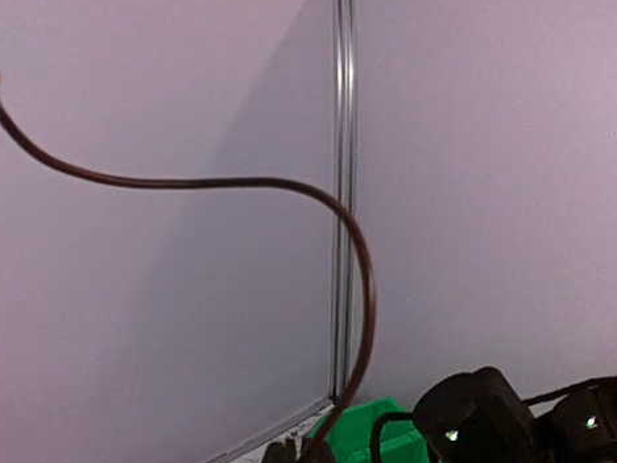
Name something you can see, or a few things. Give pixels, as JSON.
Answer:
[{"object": "green bin", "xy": [386, 442]}]

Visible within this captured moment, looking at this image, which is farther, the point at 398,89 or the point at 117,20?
the point at 398,89

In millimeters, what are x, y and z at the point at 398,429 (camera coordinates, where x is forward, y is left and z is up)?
(751, -165, -357)

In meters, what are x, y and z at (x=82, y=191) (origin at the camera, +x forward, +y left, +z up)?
(0.510, 0.281, 0.049)

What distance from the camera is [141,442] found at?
62.9 cm

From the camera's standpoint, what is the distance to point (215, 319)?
69.6cm

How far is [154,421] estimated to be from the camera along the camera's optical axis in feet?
2.11

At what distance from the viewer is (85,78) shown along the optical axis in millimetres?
482

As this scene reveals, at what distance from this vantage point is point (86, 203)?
516mm

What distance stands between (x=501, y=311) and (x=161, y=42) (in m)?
0.64

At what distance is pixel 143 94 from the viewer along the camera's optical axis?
0.54 m

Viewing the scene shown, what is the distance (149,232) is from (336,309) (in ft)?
1.44

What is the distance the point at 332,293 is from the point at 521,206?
0.41 m

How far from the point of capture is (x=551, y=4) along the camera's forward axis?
1.700ft

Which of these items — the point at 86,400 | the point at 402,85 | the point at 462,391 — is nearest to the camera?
the point at 462,391

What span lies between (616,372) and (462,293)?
0.945ft

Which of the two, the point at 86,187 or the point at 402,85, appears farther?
the point at 402,85

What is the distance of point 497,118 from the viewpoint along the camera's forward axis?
0.62m
